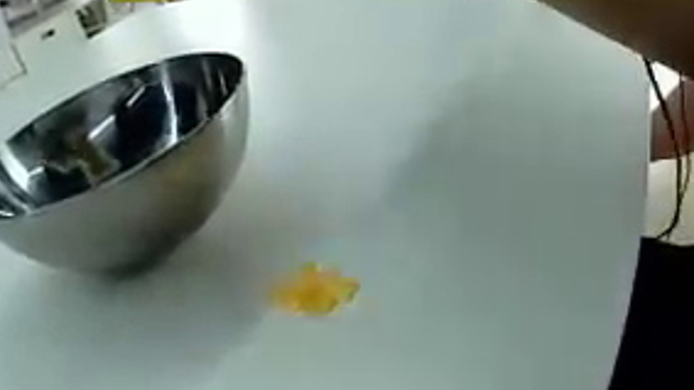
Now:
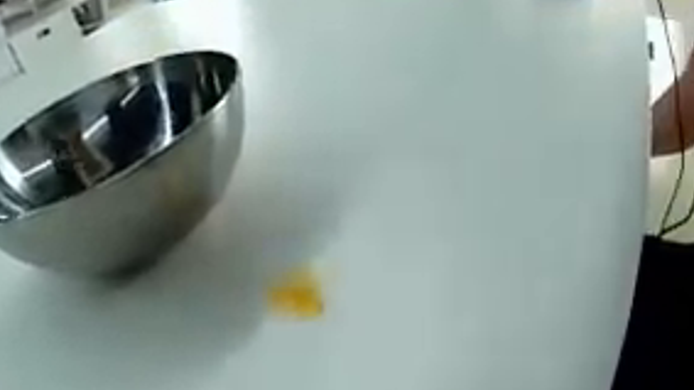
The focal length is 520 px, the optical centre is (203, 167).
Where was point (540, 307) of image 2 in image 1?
[540, 308]
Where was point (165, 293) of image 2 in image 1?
[169, 292]
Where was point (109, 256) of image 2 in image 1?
[113, 253]
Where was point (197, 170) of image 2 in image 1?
[202, 170]
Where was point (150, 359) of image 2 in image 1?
[154, 357]
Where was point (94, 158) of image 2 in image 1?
[100, 157]
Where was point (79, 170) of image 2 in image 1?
[85, 169]
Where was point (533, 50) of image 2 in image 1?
[535, 55]
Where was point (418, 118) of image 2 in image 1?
[421, 122]
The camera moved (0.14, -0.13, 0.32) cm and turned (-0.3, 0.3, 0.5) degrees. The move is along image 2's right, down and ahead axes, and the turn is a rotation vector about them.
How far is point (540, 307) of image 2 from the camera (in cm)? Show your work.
Match in image 1: (540, 308)
Lens distortion: too large to triangulate
Estimated depth ~ 18.6 cm
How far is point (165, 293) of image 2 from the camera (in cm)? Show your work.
Match in image 1: (169, 292)
Lens distortion: small
Without the rotation = (169, 292) rotated by (0.3, -0.3, -0.5) degrees = (167, 289)
Parallax in y = 289 - 293 = -4 px, too small to triangulate
Estimated depth ~ 30.2 cm
